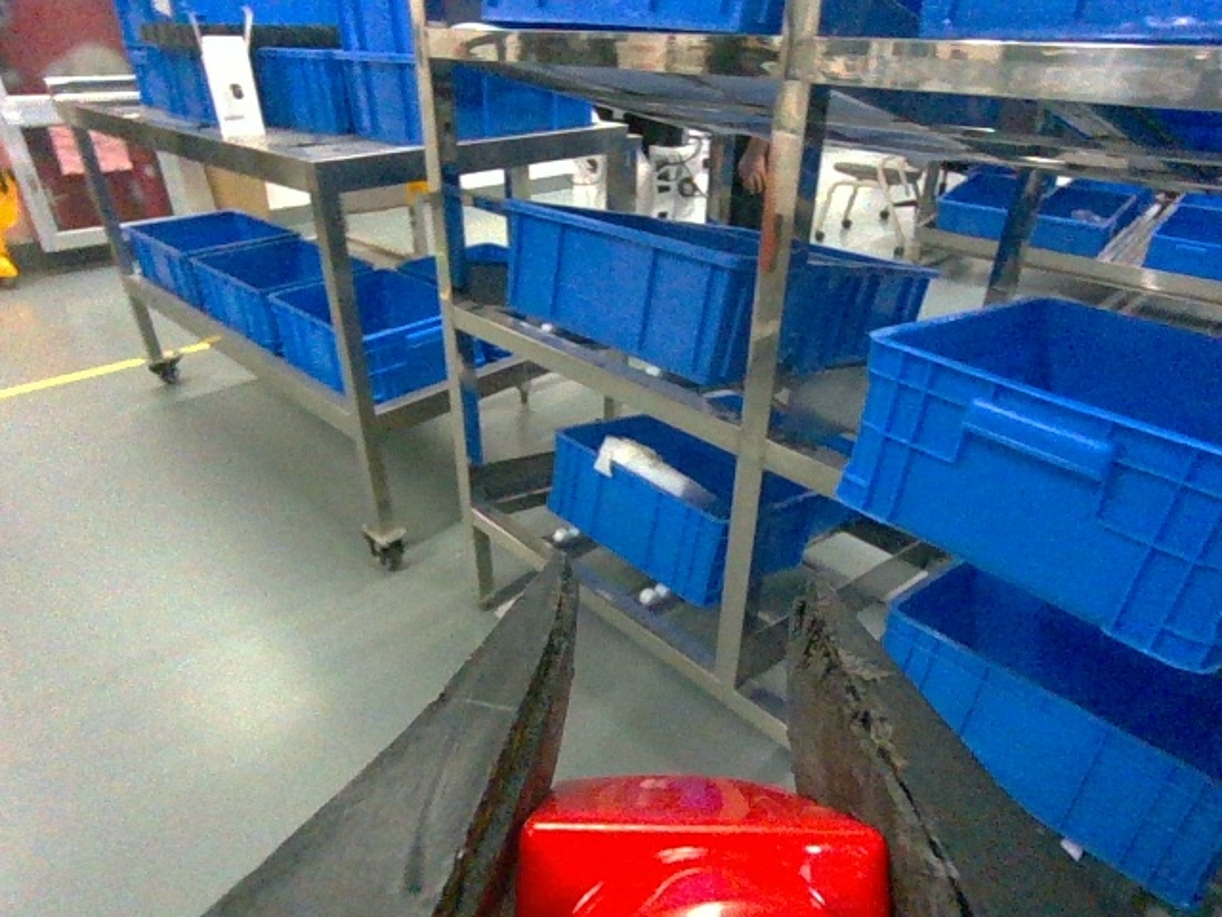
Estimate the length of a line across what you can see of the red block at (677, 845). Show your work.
Physical size ≈ 3.3 cm
Edges: (518, 845), (884, 845)
Apparent size = 884 - 518 = 366 px
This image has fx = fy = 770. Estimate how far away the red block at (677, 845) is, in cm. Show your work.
Depth = focal length · physical size / apparent size = 770 · 3.3 / 366 = 6.9 cm
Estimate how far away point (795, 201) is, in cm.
76.3
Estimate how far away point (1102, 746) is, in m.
0.87
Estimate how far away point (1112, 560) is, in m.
0.56
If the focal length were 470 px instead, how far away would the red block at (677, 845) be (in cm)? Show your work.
Depth = focal length · physical size / apparent size = 470 · 3.3 / 366 = 4.2 cm
